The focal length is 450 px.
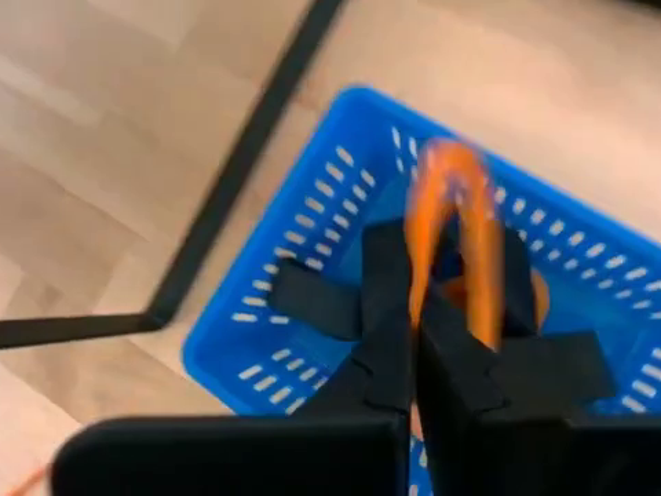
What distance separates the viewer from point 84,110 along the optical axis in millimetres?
251

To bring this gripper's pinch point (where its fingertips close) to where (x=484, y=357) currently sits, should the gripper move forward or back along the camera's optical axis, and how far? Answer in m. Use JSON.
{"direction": "back", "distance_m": 0.035}

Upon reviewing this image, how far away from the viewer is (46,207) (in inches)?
9.89

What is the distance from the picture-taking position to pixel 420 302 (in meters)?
0.104

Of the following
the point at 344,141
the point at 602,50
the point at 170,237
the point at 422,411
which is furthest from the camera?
the point at 170,237

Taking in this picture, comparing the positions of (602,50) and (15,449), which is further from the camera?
(15,449)

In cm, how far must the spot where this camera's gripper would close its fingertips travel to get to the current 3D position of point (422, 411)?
2.4

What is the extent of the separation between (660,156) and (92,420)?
285 millimetres

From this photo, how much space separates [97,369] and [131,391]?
2.2cm

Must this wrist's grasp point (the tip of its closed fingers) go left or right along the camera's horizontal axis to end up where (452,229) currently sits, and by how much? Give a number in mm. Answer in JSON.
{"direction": "right", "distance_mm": 24}

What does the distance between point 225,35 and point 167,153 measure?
67mm

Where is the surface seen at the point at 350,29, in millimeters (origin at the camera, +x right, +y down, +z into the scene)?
(10, -104, 213)

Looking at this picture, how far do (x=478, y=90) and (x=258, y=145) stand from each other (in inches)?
4.15

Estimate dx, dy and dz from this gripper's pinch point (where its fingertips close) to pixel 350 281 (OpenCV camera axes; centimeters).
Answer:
(-1.1, -0.3, 9.0)

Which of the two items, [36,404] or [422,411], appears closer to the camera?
[422,411]

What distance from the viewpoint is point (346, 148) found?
16.1cm

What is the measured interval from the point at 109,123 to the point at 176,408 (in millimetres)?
150

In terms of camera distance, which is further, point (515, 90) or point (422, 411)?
point (515, 90)

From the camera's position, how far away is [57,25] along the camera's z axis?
0.861 feet

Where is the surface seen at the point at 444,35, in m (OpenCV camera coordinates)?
(0.052, -0.097, 0.200)

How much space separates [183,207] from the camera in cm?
22.8

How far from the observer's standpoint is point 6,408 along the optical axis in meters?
0.245

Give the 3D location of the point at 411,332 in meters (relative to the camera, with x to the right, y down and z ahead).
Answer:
(0.016, 0.016, 0.085)

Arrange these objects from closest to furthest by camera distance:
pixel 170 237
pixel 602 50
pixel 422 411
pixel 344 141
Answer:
pixel 422 411
pixel 344 141
pixel 602 50
pixel 170 237

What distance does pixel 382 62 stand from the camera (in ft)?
0.678

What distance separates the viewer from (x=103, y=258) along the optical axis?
0.238m

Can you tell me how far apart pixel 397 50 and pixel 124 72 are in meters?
0.146
